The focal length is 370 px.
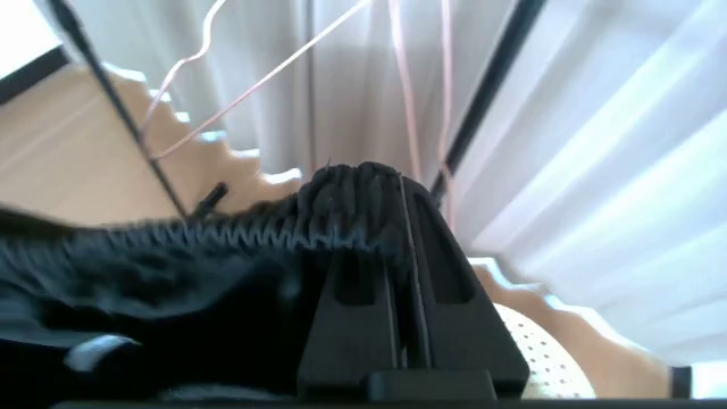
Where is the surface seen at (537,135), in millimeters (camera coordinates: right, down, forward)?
(400, -156, 826)

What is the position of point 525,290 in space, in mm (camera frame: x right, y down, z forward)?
(608, 312, 1349)

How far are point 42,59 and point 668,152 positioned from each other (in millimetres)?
2201

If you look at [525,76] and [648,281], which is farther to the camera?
[648,281]

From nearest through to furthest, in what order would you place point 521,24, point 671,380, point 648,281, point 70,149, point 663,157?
point 521,24, point 663,157, point 648,281, point 671,380, point 70,149

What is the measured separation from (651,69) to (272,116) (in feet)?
3.213

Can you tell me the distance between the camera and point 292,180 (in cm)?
148.5

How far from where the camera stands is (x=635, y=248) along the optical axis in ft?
3.075

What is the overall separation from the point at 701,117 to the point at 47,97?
2.195m

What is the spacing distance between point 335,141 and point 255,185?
46.7cm

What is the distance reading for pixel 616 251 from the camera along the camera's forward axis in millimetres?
982

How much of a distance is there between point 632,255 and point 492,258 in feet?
1.489

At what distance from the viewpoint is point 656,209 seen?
2.684ft

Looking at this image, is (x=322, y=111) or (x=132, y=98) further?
(x=132, y=98)

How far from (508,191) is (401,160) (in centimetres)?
32.5

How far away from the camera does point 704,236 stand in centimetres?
81.0

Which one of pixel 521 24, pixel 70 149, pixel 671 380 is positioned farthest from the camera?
pixel 70 149

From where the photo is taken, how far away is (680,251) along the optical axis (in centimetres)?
87.3

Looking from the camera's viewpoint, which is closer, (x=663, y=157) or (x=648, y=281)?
(x=663, y=157)

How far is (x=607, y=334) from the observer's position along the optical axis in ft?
4.245

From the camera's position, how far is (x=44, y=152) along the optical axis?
1439 mm

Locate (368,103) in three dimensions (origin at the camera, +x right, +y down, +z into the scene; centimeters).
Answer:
(2.3, -27.1, 99.0)

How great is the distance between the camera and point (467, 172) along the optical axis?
3.435 feet
